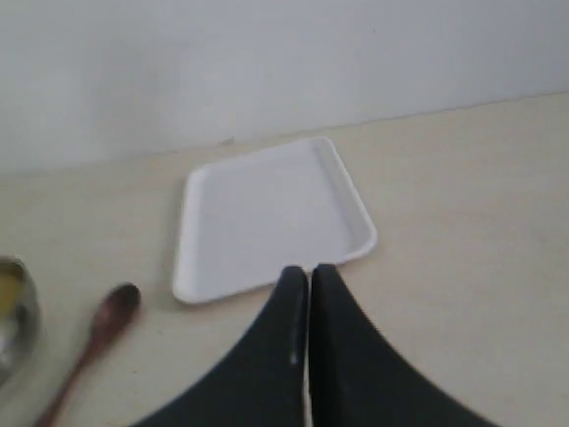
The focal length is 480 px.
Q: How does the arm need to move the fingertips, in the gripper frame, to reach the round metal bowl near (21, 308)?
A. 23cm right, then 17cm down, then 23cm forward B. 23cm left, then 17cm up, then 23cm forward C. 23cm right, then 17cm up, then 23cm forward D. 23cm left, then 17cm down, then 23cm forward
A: D
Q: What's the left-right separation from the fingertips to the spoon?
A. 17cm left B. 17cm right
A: A
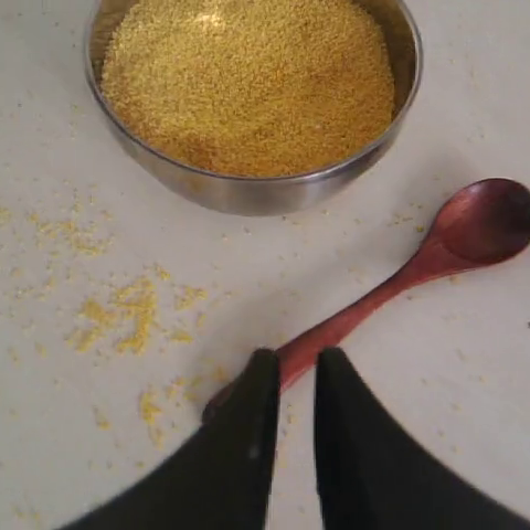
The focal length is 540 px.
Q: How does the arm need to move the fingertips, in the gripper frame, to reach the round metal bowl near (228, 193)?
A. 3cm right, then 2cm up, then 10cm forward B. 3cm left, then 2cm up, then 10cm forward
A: B
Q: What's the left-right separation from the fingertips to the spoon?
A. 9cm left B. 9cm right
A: B
